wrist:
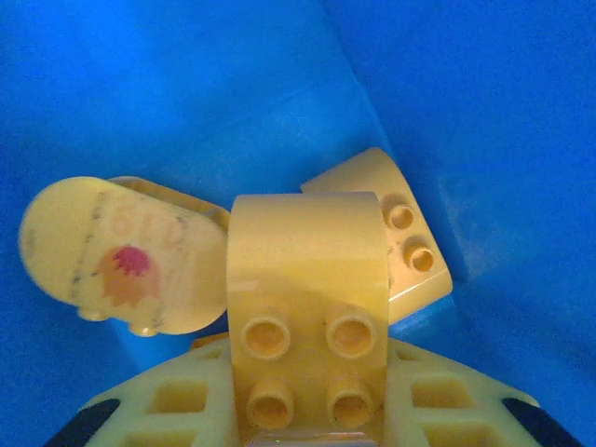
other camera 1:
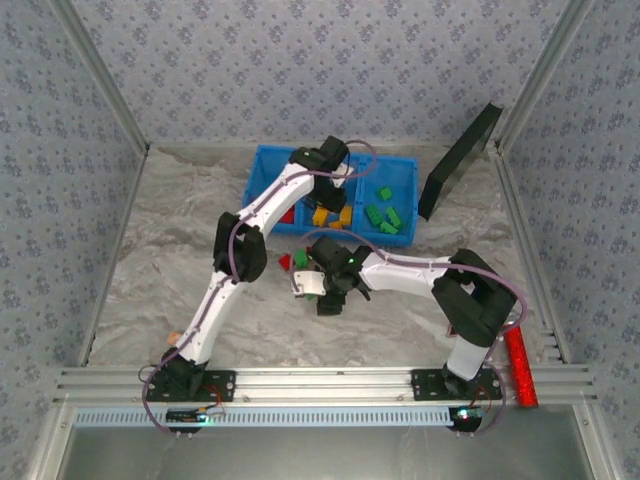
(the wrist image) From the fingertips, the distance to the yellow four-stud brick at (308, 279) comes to 0.04 meters.
